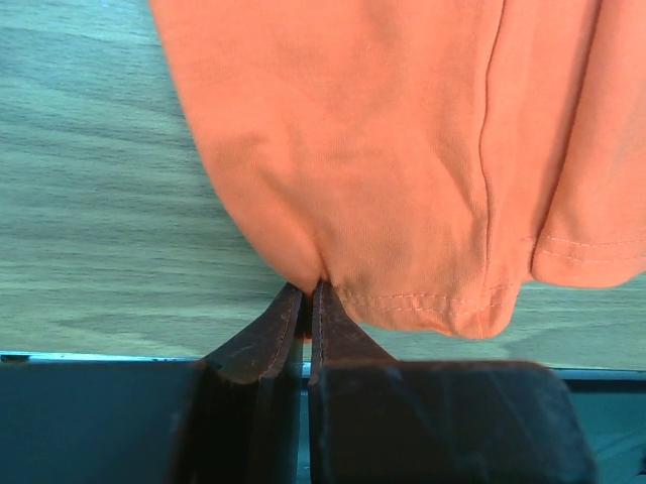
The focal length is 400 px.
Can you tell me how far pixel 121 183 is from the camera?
11.9cm

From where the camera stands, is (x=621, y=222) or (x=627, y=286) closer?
(x=621, y=222)

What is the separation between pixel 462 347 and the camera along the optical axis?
0.183m

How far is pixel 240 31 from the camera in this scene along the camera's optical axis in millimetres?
99

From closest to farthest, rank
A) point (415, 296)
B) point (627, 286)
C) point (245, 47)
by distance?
point (245, 47) → point (415, 296) → point (627, 286)

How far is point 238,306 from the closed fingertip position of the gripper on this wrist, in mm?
28

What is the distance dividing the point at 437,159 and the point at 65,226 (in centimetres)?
12.0

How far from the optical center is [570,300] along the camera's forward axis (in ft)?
0.571

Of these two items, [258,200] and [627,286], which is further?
[627,286]

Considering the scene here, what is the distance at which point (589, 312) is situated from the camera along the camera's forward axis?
180 millimetres

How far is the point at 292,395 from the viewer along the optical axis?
0.094 metres

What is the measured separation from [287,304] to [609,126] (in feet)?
0.361

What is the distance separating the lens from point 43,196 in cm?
11.8

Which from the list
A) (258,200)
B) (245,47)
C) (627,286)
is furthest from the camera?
(627,286)

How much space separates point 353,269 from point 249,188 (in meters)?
0.046

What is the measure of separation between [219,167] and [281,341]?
0.186ft

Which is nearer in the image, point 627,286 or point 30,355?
point 30,355

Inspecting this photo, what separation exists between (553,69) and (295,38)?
76mm

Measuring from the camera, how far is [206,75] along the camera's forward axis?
0.104 metres

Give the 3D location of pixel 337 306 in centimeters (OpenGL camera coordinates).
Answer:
(0.3, -1.7, -11.6)

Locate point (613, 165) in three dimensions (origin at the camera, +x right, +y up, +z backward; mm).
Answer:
(92, 26, -125)

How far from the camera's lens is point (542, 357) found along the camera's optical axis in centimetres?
19.5

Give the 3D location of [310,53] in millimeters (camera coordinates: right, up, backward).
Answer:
(-4, 52, -104)

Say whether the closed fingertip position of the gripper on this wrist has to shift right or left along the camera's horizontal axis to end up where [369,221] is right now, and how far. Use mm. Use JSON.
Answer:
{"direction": "right", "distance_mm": 21}

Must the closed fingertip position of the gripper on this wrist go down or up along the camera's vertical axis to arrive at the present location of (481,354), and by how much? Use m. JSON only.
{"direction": "down", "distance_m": 0.034}

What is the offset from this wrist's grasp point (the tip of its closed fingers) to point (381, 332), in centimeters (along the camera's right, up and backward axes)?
(2.9, -2.0, -1.8)
